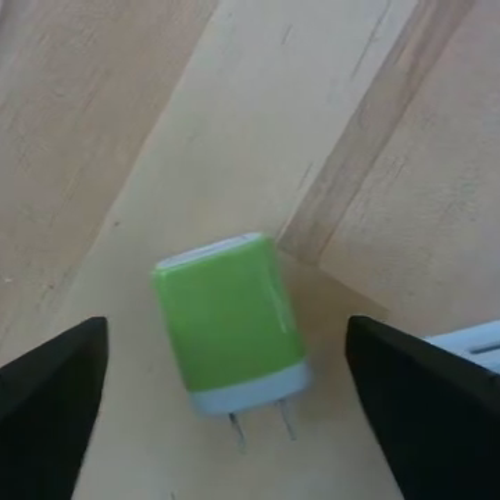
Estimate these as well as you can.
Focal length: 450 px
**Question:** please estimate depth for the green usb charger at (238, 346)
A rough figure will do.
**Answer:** The green usb charger at (238, 346) sits about 4 inches away.

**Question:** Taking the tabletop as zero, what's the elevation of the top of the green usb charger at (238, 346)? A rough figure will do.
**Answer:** Its top is 1 inch up.

